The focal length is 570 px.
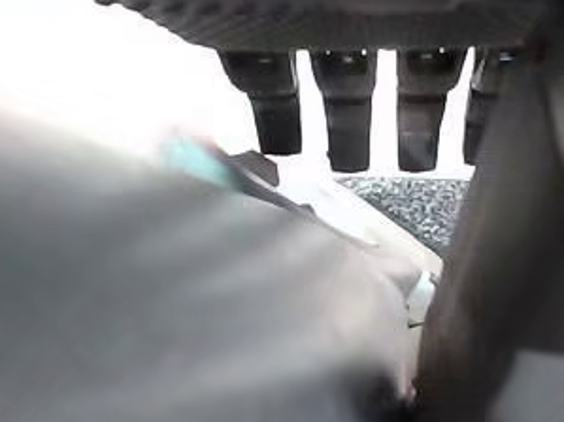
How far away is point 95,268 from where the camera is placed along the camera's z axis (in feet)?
0.250

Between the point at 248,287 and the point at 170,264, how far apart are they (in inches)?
0.56

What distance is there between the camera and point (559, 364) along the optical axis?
77 millimetres

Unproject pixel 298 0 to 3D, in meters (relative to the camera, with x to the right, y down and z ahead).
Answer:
(0.002, -0.025, 0.068)

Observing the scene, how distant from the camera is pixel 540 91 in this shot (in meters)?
0.061

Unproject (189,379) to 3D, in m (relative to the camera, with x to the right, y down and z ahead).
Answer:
(-0.012, 0.022, 0.081)

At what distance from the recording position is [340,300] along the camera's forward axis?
111mm

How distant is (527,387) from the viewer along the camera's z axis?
8.2 centimetres

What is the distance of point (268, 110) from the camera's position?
0.174 meters

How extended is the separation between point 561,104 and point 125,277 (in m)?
0.058

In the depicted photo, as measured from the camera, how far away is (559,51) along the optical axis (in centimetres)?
5.8

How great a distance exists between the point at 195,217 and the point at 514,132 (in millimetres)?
49

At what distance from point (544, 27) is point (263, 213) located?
0.058 meters

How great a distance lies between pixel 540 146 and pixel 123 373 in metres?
0.057

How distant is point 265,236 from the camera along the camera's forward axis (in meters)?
0.099

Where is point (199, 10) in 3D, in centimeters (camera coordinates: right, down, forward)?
(-1.0, -2.6, 7.7)

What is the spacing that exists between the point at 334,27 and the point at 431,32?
1.4 cm

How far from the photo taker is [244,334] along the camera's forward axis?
91mm
